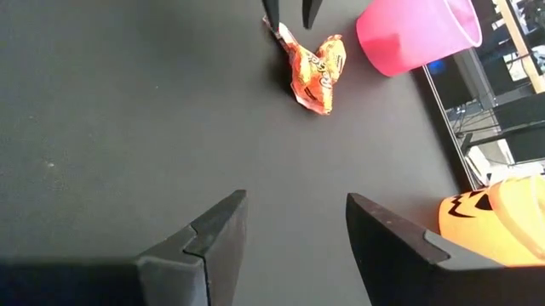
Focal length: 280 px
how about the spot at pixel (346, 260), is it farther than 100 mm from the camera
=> Yes
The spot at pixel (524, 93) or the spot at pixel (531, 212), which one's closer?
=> spot at pixel (531, 212)
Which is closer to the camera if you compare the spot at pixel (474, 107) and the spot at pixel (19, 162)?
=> spot at pixel (19, 162)
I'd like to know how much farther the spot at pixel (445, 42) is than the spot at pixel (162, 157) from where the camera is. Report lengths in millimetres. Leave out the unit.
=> 155
